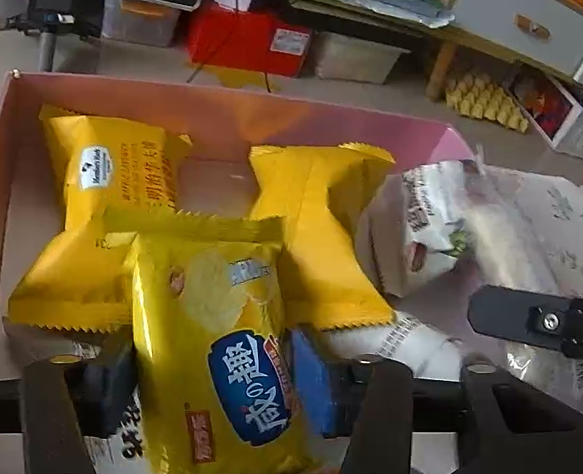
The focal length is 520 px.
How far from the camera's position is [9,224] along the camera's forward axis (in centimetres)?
19.7

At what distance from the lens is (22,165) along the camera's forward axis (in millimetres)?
214

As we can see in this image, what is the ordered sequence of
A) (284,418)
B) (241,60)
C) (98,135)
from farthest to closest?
(241,60), (98,135), (284,418)

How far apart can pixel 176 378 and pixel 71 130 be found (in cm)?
12.1

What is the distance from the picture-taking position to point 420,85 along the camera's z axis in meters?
1.237

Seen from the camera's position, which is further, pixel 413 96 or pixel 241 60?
pixel 413 96

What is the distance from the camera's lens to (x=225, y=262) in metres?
0.151

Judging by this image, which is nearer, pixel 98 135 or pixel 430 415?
pixel 430 415

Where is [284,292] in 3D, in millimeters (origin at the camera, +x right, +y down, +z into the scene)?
(-2, 19, 183)

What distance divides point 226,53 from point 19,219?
835mm

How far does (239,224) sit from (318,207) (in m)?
0.043

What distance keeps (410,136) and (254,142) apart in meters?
0.095

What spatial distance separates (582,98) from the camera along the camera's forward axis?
1292mm

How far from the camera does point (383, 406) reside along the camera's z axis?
8.8 centimetres

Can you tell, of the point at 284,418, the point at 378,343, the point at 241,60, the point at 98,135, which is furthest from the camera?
the point at 241,60

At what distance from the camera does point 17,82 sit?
202 millimetres

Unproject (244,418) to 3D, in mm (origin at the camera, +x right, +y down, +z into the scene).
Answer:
(-12, 50, 137)

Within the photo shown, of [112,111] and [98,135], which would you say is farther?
[112,111]

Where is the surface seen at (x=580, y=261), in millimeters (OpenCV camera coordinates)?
(223, 21, 358)

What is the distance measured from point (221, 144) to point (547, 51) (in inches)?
46.13

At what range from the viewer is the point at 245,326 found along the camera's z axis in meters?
0.146

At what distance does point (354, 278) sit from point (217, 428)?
7.4cm

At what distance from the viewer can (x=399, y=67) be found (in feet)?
4.110
